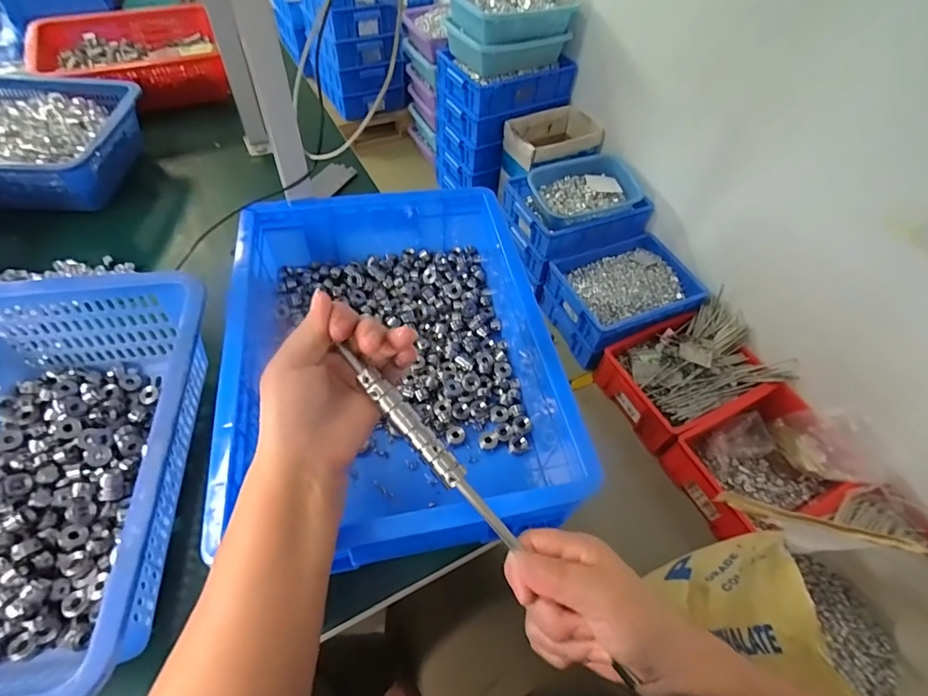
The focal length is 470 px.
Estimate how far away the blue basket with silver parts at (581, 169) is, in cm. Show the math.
Opposite edges: (534, 203), (634, 177)
Real span ≈ 35.2 cm
Span in pixels = √((634 − 534)² + (203 − 177)²) = 103 px
Depth = focal length × real span / span in pixels = 470 × 35.2 / 103 = 160.6 cm
